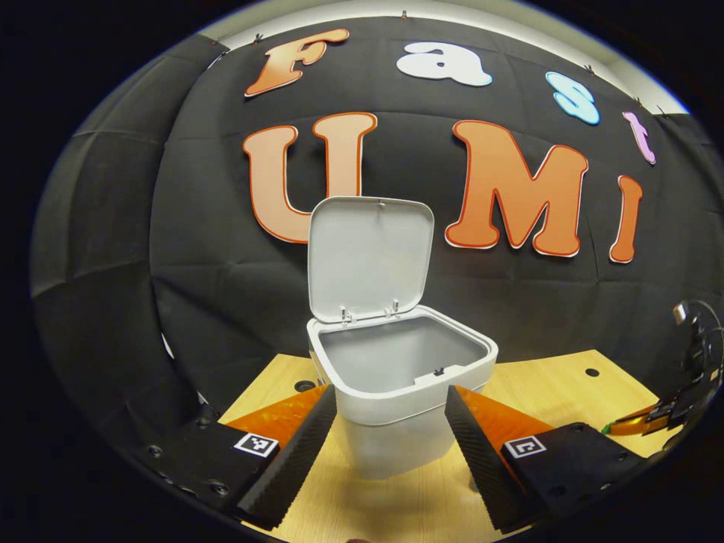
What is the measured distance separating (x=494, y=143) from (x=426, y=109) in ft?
0.580

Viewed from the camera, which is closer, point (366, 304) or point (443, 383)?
point (443, 383)

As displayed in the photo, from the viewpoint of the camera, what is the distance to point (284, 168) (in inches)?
20.45

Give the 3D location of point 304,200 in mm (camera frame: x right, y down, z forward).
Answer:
(-138, -189, 536)

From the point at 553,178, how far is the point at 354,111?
1.662 ft

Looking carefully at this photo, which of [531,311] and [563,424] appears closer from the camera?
[563,424]

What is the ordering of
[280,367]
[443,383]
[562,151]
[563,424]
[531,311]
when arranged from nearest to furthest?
[443,383], [563,424], [562,151], [531,311], [280,367]

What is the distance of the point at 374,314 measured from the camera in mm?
439

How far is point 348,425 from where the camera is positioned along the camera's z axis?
0.756 feet

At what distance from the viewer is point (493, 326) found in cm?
58.4

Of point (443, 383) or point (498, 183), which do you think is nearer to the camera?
point (443, 383)

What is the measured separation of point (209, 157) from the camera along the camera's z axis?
513 millimetres

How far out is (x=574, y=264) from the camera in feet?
1.571

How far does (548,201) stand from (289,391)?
899 mm

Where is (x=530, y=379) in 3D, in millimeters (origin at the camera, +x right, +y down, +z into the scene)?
(505, 376, 536)

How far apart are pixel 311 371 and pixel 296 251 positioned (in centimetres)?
43.9

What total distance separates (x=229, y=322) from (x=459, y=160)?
82.5 centimetres

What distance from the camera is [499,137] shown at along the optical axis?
1.331 ft

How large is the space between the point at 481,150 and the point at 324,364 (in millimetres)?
550

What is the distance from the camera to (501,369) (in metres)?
0.617

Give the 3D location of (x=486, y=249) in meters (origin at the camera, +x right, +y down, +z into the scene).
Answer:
(0.285, -0.061, 0.507)

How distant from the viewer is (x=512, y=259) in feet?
1.661

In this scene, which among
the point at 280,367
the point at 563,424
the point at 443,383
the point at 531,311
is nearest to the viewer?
the point at 443,383
